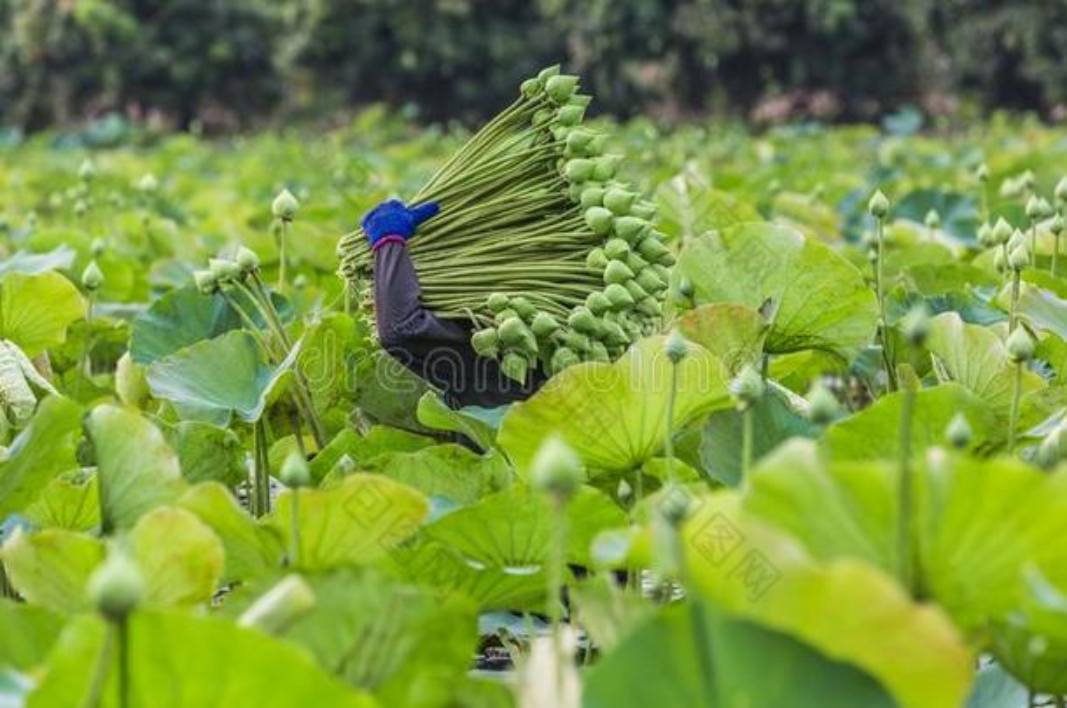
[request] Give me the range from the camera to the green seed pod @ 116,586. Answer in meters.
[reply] 3.56 m
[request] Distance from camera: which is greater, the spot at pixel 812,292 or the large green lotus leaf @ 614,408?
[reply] the spot at pixel 812,292
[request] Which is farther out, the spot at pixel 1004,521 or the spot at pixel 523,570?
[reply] the spot at pixel 523,570
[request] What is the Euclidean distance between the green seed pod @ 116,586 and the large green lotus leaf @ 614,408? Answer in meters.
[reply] 1.50 m
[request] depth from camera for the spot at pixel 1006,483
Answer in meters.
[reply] 3.78 m
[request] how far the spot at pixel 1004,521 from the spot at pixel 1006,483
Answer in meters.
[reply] 0.06 m
